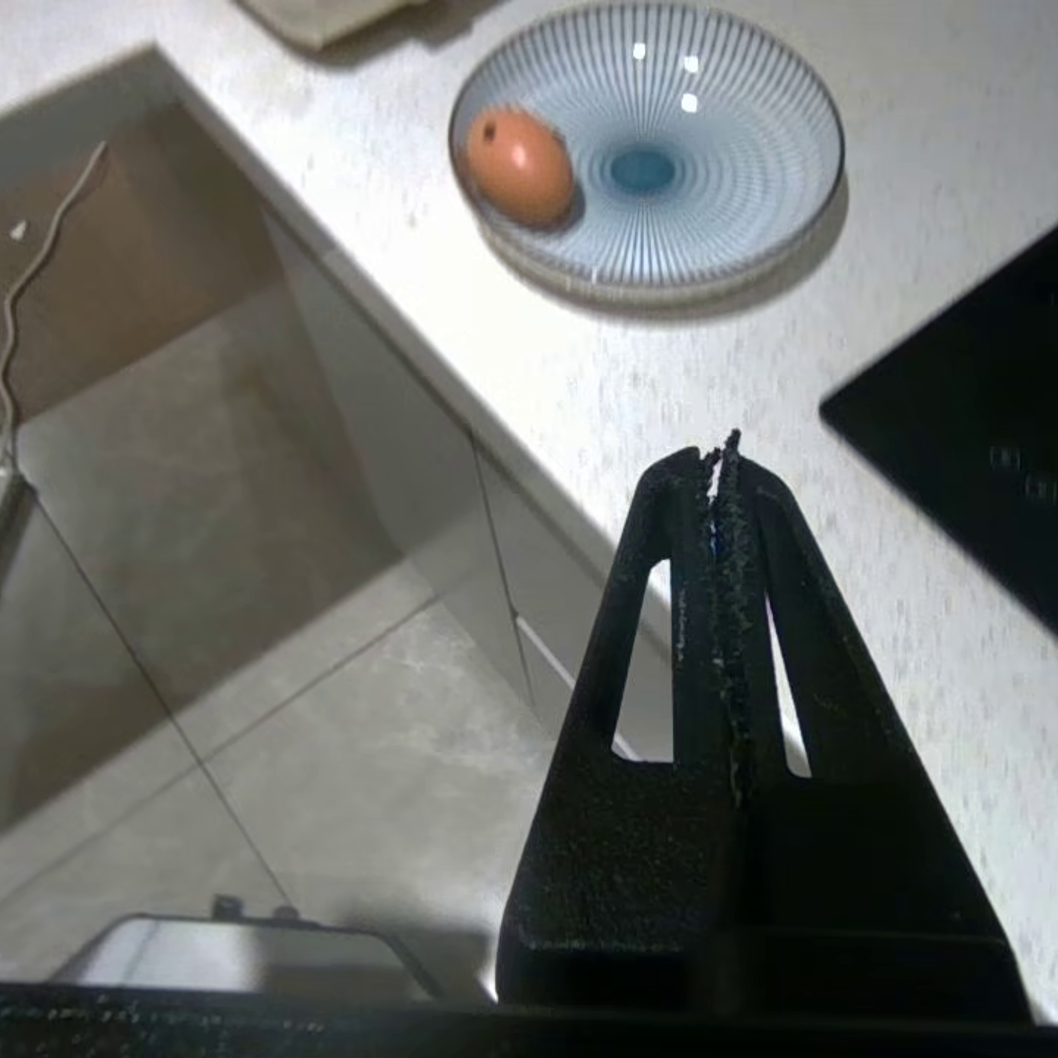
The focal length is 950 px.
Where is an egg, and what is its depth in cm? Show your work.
Position in the image: (517, 163)
Edges: (469, 131), (572, 201)
Span in pixels = sqrt((572 - 469)^2 + (201 - 131)^2) = 125 px
True span: about 5.3 cm
Distance from the camera = focal length * true span / span in pixels = 950 * 5.3 / 125 = 40.3 cm
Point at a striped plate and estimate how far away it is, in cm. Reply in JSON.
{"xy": [688, 108], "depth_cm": 46.9}
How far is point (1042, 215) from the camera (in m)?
0.459
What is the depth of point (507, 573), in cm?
68.2
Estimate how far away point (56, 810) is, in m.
1.135
